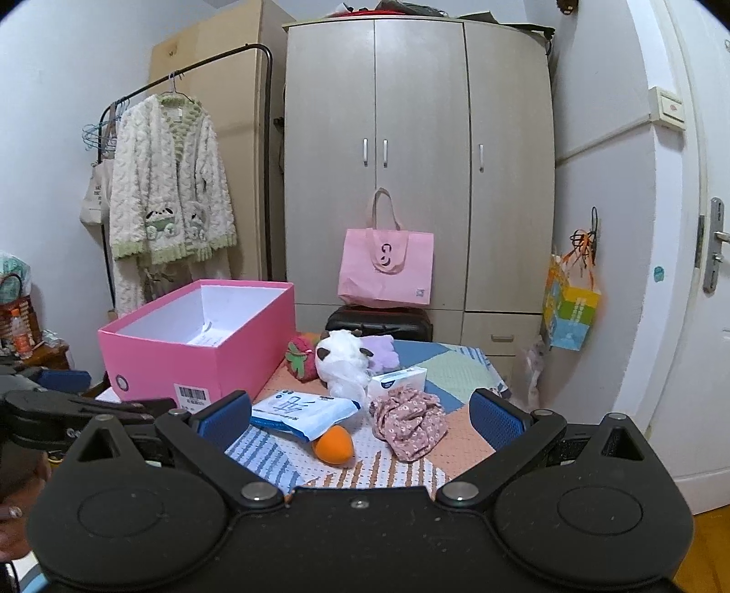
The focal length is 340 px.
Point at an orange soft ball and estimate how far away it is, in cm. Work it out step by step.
Pixel: (335, 447)
Edge pixels: (323, 433), (346, 461)
Size in pixels = √((346 - 323)² + (461 - 433)²) = 36 px
True size ≈ 3.5 cm
Distance = focal length × true size / size in pixels = 340 × 3.5 / 36 = 33.1 cm
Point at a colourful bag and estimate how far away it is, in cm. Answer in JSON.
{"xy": [570, 310], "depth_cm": 82.4}
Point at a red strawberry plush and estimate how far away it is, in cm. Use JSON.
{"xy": [304, 358], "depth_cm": 48.6}
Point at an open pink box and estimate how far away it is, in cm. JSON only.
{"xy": [183, 361], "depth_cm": 34.4}
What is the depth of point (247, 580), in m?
0.033
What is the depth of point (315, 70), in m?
1.068
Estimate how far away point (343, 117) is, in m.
1.124
